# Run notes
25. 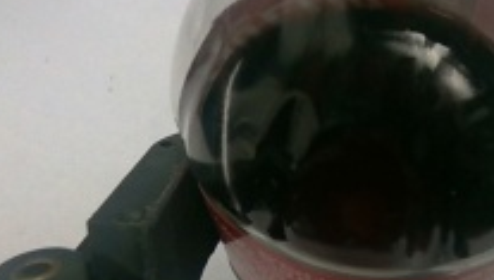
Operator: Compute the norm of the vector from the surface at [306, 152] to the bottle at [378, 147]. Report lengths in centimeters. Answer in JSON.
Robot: {"answer_cm": 0.9}
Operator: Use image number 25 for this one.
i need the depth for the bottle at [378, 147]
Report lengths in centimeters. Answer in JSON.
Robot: {"answer_cm": 6.1}
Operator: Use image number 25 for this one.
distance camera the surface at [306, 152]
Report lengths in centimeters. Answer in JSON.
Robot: {"answer_cm": 6.3}
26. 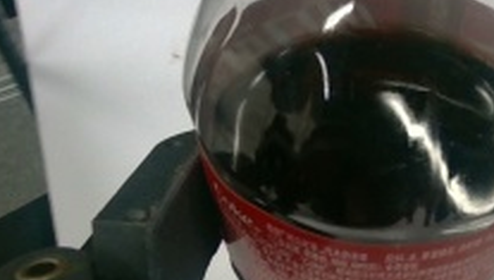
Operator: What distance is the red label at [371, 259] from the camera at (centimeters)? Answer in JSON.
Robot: {"answer_cm": 6.8}
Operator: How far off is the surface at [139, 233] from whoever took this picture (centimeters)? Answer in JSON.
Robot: {"answer_cm": 7.1}
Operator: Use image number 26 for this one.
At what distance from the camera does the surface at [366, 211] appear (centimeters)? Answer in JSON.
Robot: {"answer_cm": 6.6}
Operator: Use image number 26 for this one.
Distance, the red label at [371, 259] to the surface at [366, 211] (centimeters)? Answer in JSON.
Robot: {"answer_cm": 0.7}
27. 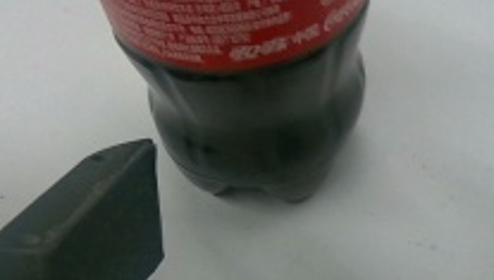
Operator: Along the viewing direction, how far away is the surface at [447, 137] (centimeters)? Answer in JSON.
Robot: {"answer_cm": 15.6}
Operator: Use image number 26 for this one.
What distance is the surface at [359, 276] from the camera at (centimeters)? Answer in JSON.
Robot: {"answer_cm": 7.1}
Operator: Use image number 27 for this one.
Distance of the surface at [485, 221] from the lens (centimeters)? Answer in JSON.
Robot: {"answer_cm": 13.8}
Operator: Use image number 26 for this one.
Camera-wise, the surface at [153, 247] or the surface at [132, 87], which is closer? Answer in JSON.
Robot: {"answer": "surface at [153, 247]"}
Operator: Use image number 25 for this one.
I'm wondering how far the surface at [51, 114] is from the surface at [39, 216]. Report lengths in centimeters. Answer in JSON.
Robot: {"answer_cm": 4.3}
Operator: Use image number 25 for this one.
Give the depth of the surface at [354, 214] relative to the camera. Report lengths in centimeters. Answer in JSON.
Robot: {"answer_cm": 6.3}
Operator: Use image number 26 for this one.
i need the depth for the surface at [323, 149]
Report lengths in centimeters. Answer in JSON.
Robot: {"answer_cm": 6.7}
